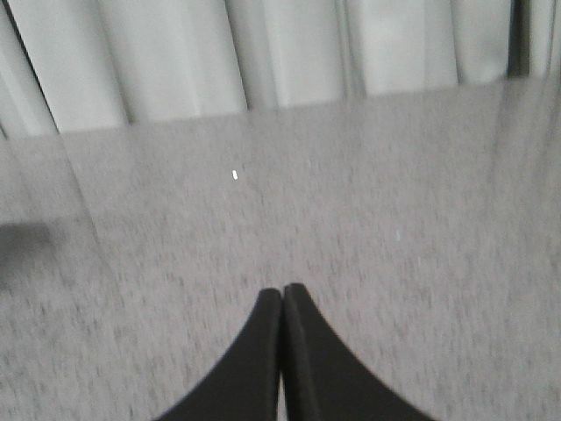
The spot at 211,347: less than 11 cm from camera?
no
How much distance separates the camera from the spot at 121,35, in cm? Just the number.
55.4
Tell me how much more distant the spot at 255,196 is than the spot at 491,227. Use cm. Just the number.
7.7
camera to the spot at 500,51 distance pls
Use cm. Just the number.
57.7
